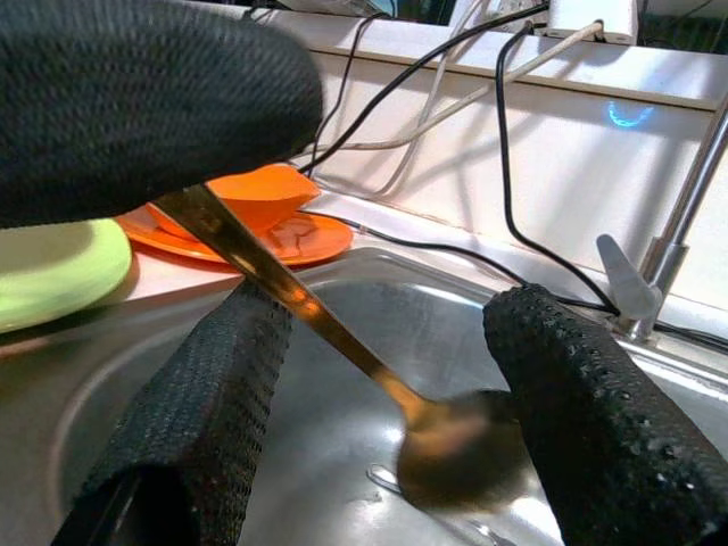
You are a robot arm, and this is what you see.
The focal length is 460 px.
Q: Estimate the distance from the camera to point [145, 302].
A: ~0.280 m.
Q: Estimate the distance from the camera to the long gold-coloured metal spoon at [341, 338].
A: ~0.110 m.
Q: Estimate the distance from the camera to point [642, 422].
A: ~0.058 m.
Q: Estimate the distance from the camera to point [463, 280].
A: ~0.456 m.
